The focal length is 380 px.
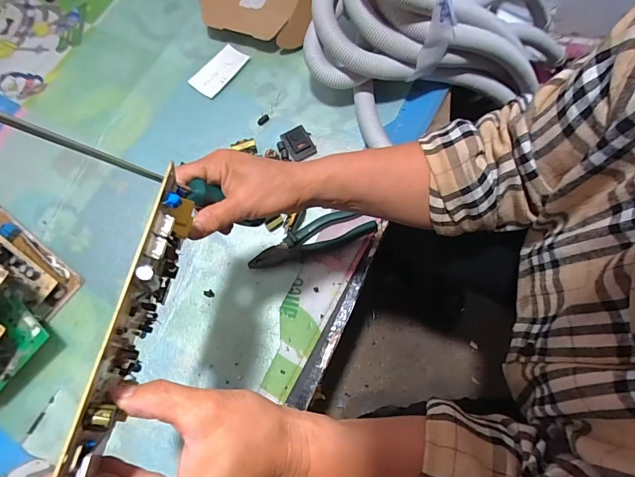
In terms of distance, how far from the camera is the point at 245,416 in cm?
23.1

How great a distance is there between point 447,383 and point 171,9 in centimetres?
90.5

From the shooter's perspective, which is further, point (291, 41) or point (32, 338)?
point (291, 41)

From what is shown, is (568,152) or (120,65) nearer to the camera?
(568,152)

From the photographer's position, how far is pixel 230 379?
1.745 feet

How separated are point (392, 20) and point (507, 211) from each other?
1.094 ft

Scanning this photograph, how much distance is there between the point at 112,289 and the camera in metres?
0.577

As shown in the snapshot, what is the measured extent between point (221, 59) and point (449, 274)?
54.4cm

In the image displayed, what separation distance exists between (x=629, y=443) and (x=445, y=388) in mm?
582

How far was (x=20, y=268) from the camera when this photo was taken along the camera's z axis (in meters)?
0.545

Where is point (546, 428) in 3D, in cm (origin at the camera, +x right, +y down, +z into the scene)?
(17.3, 14.3, 28.8)

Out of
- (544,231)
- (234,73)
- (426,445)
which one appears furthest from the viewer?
(234,73)

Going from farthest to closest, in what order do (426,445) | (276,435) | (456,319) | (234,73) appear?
(456,319) > (234,73) > (426,445) > (276,435)

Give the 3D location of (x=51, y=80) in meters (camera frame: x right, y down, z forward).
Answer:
(-0.485, -0.289, 0.698)

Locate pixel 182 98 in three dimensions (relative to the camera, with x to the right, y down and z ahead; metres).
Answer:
(-0.236, -0.245, 0.669)

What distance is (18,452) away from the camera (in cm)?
51.4

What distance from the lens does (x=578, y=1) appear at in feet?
2.884

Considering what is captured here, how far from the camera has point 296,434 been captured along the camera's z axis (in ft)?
0.807

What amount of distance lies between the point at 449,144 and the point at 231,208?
20.3 centimetres

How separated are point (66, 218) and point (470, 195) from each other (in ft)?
1.975

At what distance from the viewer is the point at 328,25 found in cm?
56.4

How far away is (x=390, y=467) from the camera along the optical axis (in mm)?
256

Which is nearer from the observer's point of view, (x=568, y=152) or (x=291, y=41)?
(x=568, y=152)
